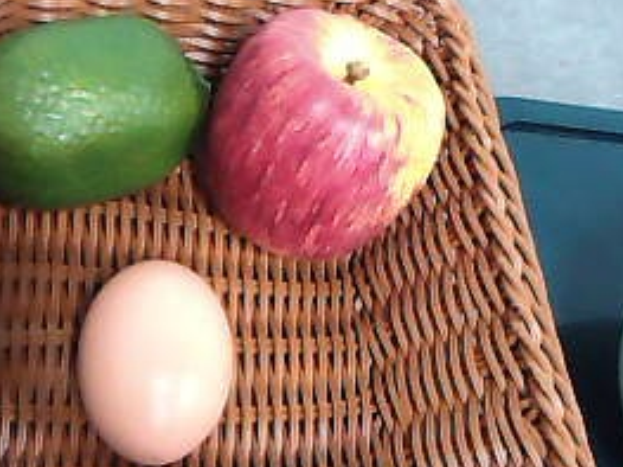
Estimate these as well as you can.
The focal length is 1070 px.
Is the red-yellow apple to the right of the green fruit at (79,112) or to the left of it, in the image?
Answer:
Right.
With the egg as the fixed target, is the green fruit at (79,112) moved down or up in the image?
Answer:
Down.
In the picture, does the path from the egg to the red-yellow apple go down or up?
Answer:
Up.
